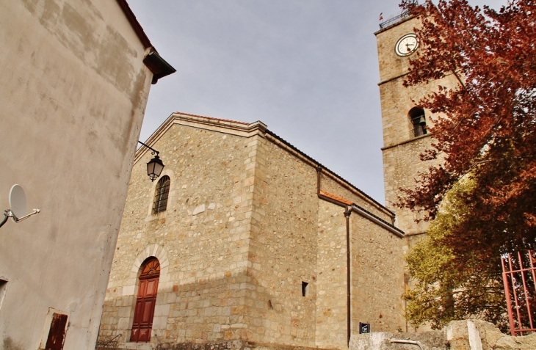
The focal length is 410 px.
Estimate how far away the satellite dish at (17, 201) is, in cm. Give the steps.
Opposite edges: (16, 184), (18, 218)
Real size ≈ 36.8 cm
Size in pixels = √((18 - 16)² + (218 - 184)²) = 34 px
Distance = focal length · real size / size in pixels = 410 · 36.8 / 34 = 443.8 cm
